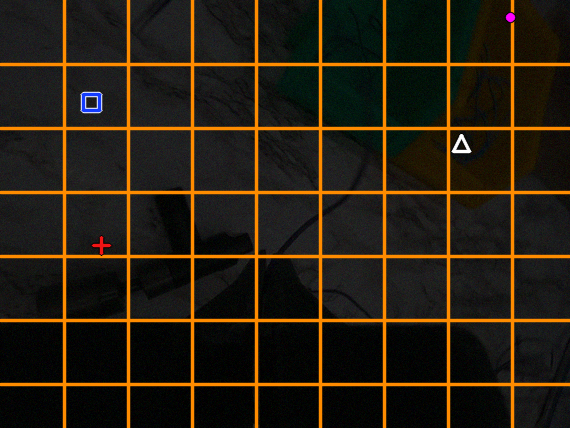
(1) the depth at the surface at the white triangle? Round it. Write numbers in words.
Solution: Thirty-seven centimetres.
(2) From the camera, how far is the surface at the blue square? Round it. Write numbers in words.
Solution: Twenty-two centimetres.
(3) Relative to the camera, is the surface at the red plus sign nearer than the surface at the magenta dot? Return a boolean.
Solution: True
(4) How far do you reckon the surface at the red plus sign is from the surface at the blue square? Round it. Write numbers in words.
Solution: Nine centimetres.
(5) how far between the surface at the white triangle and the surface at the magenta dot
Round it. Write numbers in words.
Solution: Twelve centimetres.
